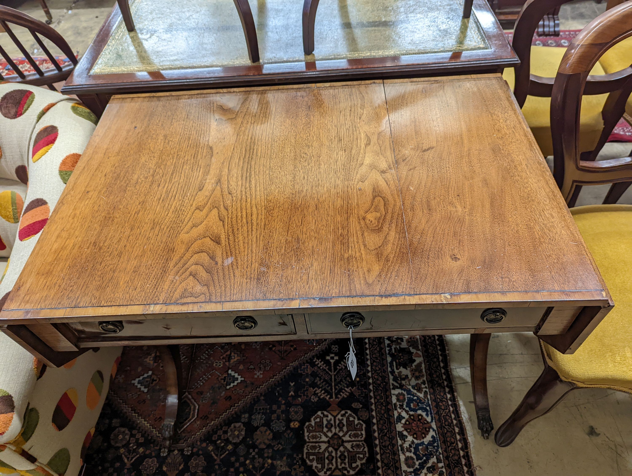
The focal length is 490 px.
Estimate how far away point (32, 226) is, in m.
0.981
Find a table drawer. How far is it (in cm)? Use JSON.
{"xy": [423, 318], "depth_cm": 78.1}
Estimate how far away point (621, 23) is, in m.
0.813
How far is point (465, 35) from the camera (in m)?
1.075
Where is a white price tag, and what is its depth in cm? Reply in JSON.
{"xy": [351, 356], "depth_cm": 80.3}
